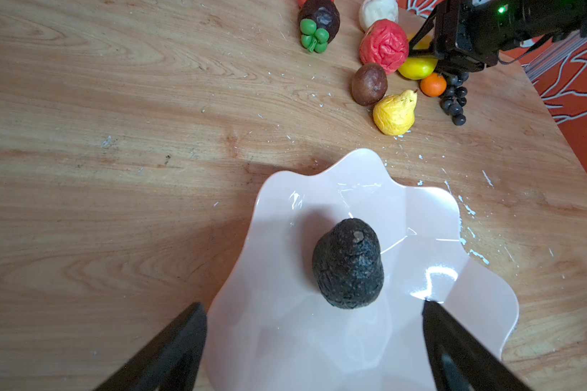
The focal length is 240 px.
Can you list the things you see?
I see a pale bowl holding a dark avocado-like object, a group of fake-looking fruits and vegetables, and part of a black robotic gripper.
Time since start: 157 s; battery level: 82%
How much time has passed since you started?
157 seconds.
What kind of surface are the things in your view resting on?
A light wood-grain tabletop.
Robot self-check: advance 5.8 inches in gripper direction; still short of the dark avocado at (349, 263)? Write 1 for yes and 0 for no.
0
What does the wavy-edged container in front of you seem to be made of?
It seems to be made of smooth, glossy plastic.
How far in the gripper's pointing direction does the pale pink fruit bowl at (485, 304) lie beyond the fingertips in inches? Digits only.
3.3
